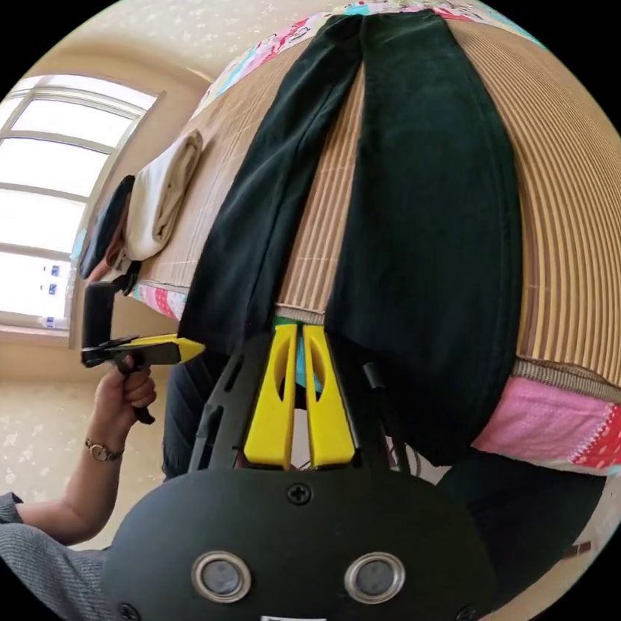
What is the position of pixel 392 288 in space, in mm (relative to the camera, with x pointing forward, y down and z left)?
(144, -16, -58)

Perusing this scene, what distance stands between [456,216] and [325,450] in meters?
0.17

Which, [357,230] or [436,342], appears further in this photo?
[357,230]

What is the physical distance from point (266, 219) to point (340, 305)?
0.422 feet

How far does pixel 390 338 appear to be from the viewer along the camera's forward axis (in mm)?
138

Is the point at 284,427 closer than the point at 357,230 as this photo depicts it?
Yes

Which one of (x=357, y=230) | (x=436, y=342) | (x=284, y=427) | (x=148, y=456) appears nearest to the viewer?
(x=284, y=427)

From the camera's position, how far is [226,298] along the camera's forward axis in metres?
0.22

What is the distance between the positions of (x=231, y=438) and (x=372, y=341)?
113mm

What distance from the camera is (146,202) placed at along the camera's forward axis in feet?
1.56

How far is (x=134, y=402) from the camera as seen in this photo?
0.665 ft

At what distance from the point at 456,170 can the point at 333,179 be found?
0.383 ft

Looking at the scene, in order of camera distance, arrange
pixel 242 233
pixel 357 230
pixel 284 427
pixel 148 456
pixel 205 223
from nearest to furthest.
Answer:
pixel 284 427 < pixel 357 230 < pixel 242 233 < pixel 205 223 < pixel 148 456

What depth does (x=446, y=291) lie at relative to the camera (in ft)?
0.41

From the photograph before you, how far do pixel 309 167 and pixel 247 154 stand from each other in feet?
0.46

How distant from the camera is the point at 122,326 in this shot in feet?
3.70

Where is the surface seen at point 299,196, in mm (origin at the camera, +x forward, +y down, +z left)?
(201, -118, 10)

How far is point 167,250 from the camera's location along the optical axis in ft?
1.42

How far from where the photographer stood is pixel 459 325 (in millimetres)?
115

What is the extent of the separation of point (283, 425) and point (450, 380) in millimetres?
110

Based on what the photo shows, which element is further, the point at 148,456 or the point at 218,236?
the point at 148,456

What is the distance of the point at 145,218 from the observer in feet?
1.53

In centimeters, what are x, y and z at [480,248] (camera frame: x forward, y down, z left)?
(11.2, -4.4, -11.4)
